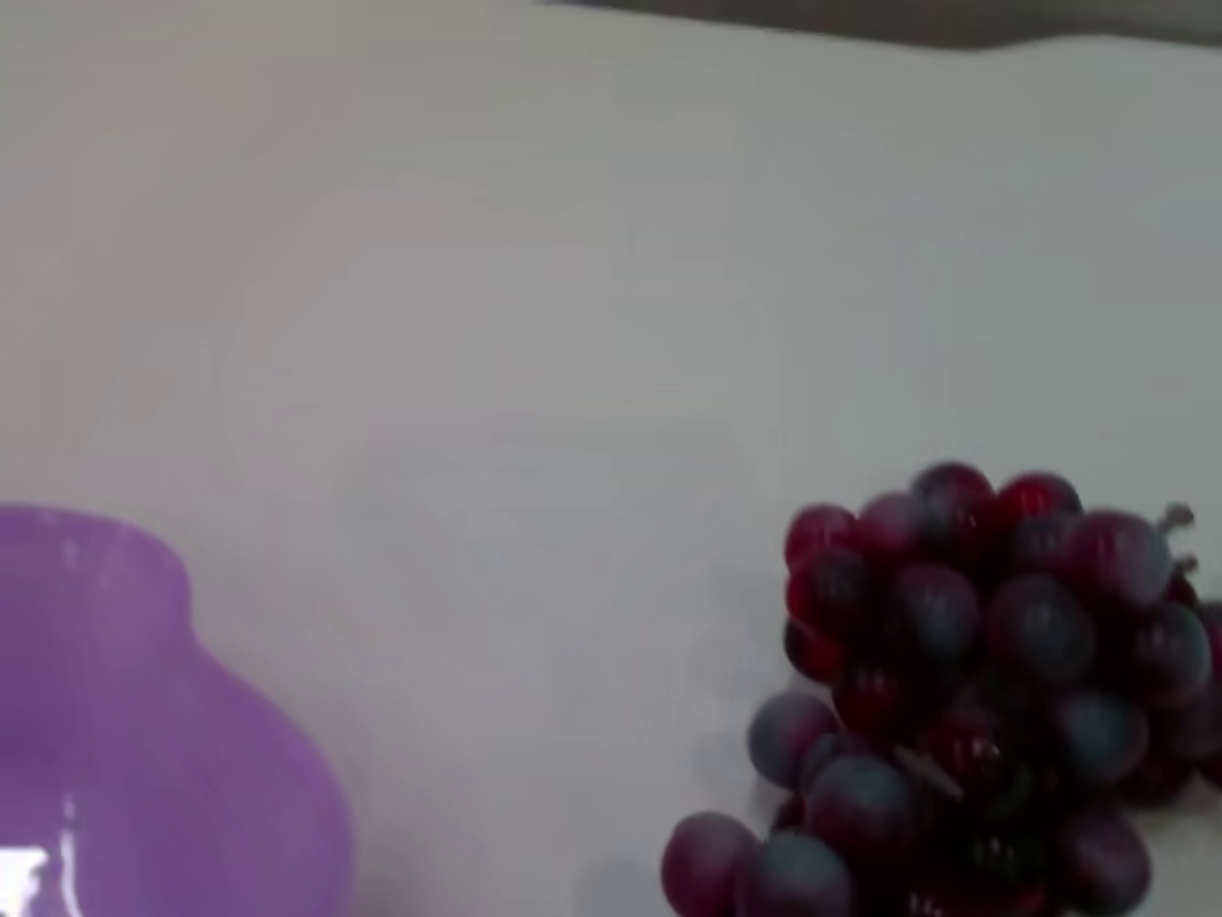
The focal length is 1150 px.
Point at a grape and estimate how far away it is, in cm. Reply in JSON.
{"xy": [791, 721], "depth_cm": 21.8}
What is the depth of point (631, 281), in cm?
35.4
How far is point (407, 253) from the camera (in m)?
0.371
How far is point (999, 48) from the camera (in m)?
0.435
